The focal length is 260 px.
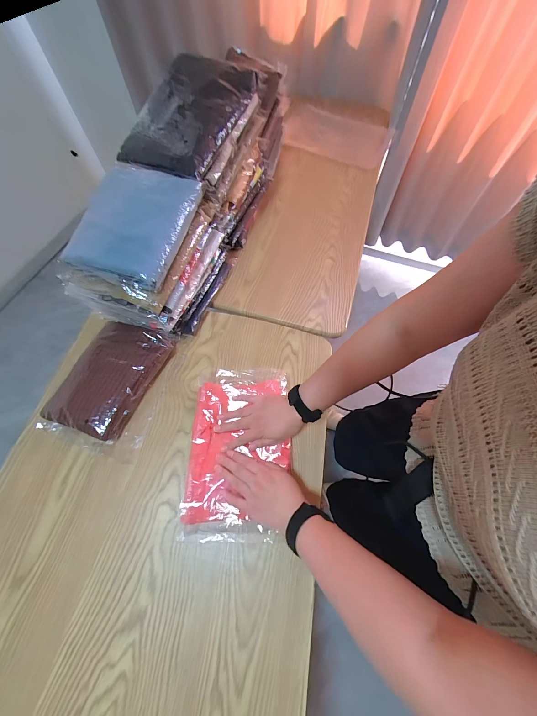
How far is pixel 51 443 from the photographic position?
20.04 inches

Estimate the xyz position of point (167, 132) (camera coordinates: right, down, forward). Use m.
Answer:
(-0.192, -0.428, 0.494)

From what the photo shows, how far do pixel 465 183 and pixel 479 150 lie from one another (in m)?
0.136

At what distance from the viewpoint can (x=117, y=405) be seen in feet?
1.649

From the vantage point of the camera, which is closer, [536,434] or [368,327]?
[536,434]

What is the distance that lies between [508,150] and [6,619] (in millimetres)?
1983

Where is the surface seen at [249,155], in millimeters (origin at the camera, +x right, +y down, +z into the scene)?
(-48, -501, 643)

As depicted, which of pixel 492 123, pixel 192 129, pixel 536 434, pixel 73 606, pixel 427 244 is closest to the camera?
pixel 536 434

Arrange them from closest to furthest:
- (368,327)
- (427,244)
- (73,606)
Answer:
(368,327) < (73,606) < (427,244)

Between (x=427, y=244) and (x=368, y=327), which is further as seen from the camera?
(x=427, y=244)

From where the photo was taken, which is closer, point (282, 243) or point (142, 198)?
point (142, 198)

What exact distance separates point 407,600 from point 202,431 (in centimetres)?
36.0

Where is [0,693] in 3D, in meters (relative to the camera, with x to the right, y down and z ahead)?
(-0.381, 0.476, 0.369)

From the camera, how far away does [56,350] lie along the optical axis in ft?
4.416

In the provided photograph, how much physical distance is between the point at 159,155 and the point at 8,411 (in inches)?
58.07

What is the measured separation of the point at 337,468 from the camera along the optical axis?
3.808ft

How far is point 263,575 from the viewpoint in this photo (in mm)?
424

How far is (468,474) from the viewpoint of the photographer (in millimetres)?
230

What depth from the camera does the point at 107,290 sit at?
0.492 m

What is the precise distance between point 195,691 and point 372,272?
1.958 m

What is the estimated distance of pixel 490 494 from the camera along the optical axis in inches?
7.54

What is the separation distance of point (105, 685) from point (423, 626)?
1.517ft

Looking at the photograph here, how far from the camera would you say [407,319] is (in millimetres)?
335
